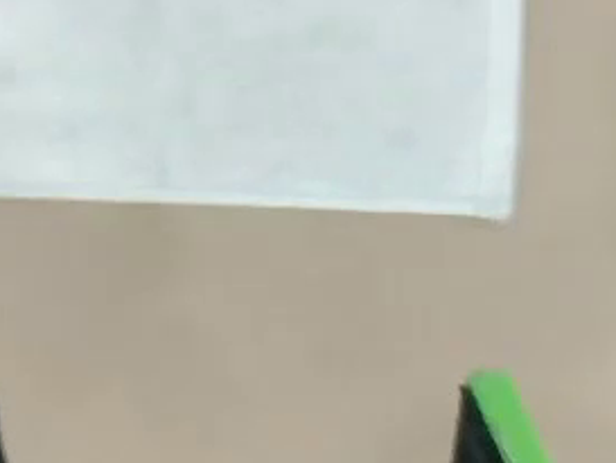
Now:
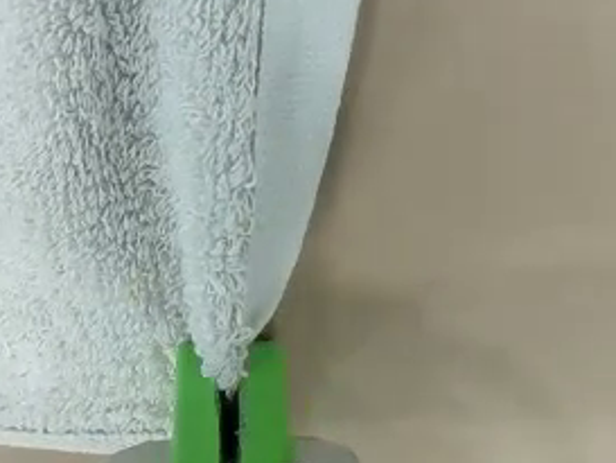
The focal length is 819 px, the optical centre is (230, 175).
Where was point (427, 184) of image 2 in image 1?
[531, 92]
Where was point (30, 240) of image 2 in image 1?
[385, 110]
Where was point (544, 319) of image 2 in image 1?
[579, 151]
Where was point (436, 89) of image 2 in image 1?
[532, 57]
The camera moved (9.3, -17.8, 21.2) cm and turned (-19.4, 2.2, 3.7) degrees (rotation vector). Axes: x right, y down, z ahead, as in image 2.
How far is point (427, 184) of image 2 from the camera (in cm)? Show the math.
Same point in image 1: (531, 92)
Lens distortion: too large to triangulate
Estimated depth ≈ 14.2 cm
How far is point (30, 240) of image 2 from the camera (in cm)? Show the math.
Same point in image 1: (385, 110)
Lens distortion: small
Corrected for the turn = (385, 110) rotated by (19.4, -2.2, -3.7) degrees = (351, -197)
Shift in y = -197 - 240 = -437 px
Pixels from centre = -197 - 175 = -372 px
Depth = (focal length × move down - pixels from centre × move ahead) / shift = (819 × (-17.8) - (-372) × 21.2) / (-437) = (-14578.2 - (-7886.4)) / (-437) = -6691.8 / (-437) = 15.3 cm
